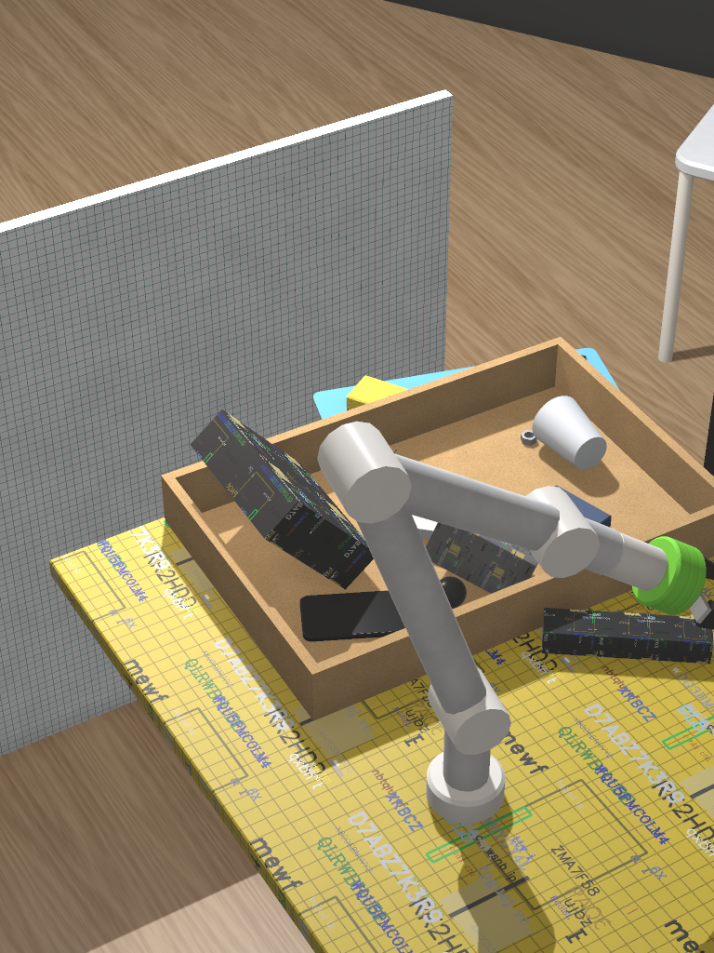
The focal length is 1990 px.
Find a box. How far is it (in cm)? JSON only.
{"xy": [283, 500], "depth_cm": 231.7}
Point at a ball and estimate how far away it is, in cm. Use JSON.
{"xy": [454, 590], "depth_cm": 238.0}
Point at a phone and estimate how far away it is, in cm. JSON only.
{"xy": [349, 616], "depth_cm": 238.4}
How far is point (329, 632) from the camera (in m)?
2.363
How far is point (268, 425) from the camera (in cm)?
304.7
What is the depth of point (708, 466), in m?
3.098
